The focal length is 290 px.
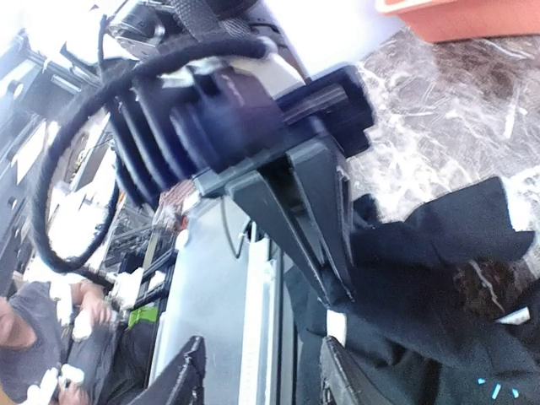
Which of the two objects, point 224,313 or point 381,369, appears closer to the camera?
point 381,369

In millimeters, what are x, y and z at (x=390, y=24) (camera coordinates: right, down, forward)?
(266, -372, 481)

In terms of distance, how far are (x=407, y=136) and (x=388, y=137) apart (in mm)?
35

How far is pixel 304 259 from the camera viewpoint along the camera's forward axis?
5.29 inches

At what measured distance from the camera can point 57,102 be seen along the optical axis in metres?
0.693

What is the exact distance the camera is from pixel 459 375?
0.581 feet

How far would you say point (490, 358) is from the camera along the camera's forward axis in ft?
0.511

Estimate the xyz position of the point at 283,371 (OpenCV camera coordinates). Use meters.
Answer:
(0.028, 0.222, 0.337)

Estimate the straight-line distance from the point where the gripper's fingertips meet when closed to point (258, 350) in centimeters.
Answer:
34.3

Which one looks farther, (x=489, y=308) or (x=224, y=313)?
(x=224, y=313)

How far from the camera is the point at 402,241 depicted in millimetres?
150

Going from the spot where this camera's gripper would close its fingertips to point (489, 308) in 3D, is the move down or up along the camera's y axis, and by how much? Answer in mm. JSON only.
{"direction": "down", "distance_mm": 40}

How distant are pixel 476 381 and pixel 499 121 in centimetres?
27.2

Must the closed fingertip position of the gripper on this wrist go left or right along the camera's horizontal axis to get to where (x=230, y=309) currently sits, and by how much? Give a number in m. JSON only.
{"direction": "left", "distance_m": 0.057}

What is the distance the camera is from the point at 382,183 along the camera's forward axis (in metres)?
0.358

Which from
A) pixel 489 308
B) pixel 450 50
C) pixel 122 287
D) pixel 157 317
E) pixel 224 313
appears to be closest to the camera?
pixel 489 308

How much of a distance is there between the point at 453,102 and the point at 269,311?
0.398 m

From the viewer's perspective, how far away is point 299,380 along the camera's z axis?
259mm

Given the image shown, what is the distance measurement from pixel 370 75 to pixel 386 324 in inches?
19.26

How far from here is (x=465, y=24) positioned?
281mm

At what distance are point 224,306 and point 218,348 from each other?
83mm

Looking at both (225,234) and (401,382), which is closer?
(401,382)

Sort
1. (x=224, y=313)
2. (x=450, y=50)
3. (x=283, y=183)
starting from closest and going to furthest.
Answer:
(x=283, y=183)
(x=450, y=50)
(x=224, y=313)

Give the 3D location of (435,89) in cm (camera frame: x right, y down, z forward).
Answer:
(25.0, -16.4, 34.2)

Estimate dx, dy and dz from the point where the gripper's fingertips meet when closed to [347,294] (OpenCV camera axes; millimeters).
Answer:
(41, -7, 38)

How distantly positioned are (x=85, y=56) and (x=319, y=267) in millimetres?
381

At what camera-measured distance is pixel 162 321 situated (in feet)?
2.394
